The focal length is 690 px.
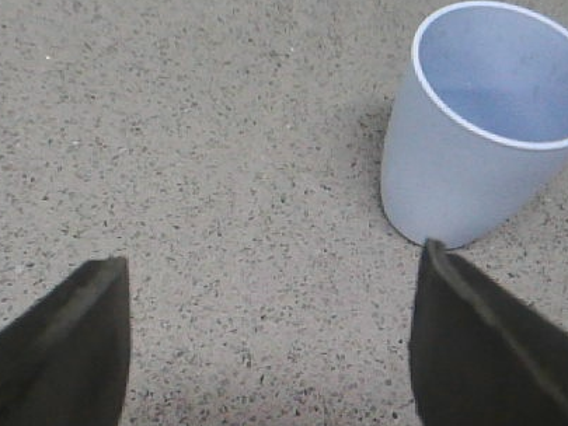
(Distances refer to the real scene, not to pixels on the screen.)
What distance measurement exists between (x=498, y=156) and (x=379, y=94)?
0.492 ft

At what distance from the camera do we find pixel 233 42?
1.322ft

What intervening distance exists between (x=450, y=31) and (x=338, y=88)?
108mm

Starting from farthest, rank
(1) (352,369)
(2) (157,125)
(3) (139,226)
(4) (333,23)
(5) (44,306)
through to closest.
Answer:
1. (4) (333,23)
2. (2) (157,125)
3. (3) (139,226)
4. (1) (352,369)
5. (5) (44,306)

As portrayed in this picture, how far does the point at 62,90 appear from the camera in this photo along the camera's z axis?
368 millimetres

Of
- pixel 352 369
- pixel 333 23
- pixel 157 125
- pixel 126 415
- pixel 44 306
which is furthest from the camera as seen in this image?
pixel 333 23

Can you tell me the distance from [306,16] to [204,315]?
20.7 centimetres

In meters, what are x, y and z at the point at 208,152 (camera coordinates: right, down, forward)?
(-0.040, -0.032, 0.359)

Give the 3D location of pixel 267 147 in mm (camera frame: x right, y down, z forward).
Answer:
(-9, -35, 365)

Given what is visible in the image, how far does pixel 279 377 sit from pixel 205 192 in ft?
0.32

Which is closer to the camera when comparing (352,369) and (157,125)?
(352,369)

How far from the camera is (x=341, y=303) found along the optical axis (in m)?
0.33

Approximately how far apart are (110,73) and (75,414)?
1.023 feet

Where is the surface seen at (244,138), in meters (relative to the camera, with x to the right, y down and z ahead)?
(-0.021, -0.040, 0.367)

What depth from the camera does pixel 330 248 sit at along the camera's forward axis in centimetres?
33.9

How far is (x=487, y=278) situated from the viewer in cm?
10.7

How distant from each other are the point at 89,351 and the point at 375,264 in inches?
9.91

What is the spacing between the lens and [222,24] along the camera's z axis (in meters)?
0.41

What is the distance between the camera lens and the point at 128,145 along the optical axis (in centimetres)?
35.5

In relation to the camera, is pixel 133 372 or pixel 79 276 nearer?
pixel 79 276

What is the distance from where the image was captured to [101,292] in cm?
10.1

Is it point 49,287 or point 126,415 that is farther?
point 49,287

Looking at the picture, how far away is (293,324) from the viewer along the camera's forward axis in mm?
317
